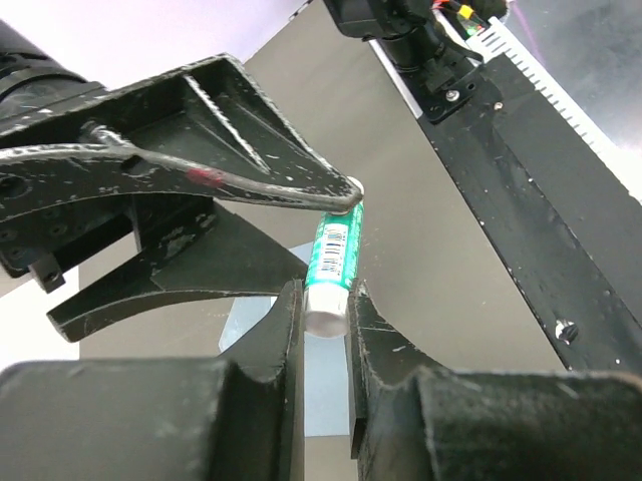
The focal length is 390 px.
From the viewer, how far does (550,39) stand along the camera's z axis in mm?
394

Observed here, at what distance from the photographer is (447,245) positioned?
39.9 cm

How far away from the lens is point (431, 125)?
44.4 cm

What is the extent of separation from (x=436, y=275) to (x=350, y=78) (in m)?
0.301

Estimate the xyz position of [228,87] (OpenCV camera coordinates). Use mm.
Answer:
(-41, -64, 162)

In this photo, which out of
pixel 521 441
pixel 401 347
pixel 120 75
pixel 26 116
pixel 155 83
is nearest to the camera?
pixel 521 441

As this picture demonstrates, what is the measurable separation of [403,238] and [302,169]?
0.294 meters

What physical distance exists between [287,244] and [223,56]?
0.367 m

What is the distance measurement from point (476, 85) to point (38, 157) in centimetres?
42.1

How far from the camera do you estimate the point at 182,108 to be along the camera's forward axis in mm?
151

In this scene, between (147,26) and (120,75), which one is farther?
(120,75)

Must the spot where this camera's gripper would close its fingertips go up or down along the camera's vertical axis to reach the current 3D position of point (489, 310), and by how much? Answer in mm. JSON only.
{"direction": "down", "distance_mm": 45}

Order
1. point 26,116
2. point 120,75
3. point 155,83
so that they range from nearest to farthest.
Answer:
point 26,116 < point 155,83 < point 120,75

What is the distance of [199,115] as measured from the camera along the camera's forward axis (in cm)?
15.1

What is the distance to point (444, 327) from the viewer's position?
378 millimetres

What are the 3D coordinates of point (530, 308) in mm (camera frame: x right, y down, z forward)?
(180, 59, 343)

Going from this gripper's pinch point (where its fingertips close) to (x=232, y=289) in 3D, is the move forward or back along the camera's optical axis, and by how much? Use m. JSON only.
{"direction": "forward", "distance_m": 0.042}

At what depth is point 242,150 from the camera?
0.480 feet

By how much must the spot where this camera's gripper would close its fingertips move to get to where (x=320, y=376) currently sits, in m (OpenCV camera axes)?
(-0.007, 0.131, 0.285)

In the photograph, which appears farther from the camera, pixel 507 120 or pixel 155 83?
pixel 507 120

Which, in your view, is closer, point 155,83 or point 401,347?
point 401,347

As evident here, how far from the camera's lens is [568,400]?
3.2 cm

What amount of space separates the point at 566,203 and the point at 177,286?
331 mm

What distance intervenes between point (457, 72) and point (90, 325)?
1.396ft

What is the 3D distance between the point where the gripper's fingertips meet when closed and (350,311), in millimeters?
27

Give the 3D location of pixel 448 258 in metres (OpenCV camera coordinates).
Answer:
(0.124, 0.017, 0.395)

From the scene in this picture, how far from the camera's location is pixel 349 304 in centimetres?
13.1
